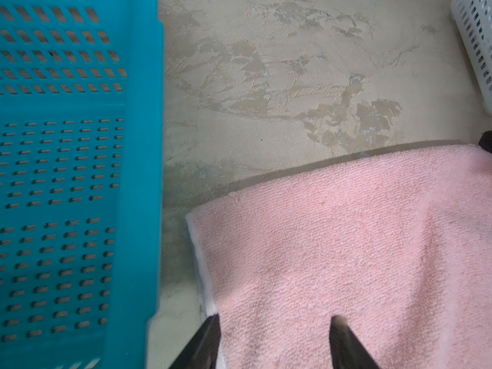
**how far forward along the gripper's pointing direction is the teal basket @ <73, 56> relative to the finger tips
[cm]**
14.3 cm

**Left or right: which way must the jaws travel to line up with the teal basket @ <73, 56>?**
Left

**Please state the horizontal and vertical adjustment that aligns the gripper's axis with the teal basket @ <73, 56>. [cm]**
Left 16.5 cm and up 9.7 cm

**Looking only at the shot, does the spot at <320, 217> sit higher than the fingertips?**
Yes

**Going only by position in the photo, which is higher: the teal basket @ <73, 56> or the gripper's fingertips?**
The teal basket @ <73, 56>

